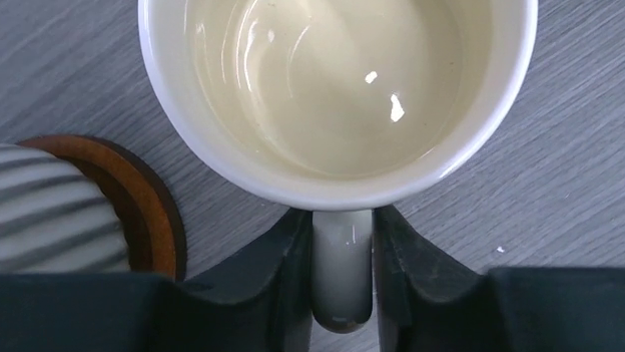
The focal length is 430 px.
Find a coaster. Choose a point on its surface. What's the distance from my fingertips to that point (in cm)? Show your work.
Where the fingertips would meet: pixel (344, 207), depth ≈ 14.9 cm
Coaster: pixel (145, 203), depth ≈ 19.0 cm
Ahead = object depth - fingertip depth = 19.0 - 14.9 = 4.1 cm
Right of the fingertips ≈ -8.8 cm
Down from the fingertips ≈ 0.3 cm
Straight-line distance = sqrt(ahead^2 + right^2 + down^2) = sqrt(4.1^2 + (-8.8)^2 + 0.3^2) = 9.7 cm
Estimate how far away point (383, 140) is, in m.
0.132
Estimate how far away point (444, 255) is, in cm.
9.3
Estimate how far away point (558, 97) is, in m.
0.185
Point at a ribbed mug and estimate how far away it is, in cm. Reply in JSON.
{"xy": [18, 207], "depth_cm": 13.6}
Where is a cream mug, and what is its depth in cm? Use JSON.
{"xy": [338, 43], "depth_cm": 13.3}
